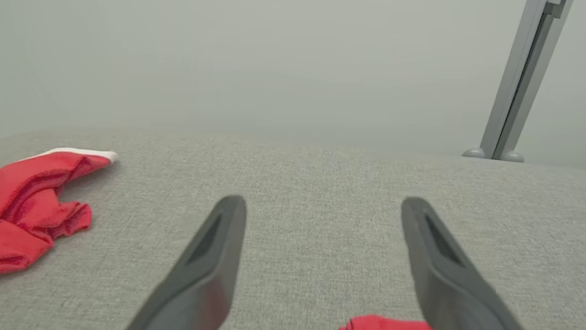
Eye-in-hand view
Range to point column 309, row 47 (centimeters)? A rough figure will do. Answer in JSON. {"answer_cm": 66}
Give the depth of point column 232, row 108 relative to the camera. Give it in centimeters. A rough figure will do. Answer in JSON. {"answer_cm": 73}
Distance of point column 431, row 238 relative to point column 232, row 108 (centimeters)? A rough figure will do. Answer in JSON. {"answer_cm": 67}
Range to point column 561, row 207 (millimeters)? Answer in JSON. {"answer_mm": 321}
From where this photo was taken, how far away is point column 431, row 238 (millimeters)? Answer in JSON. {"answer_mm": 85}
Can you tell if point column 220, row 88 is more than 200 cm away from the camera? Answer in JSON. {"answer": false}
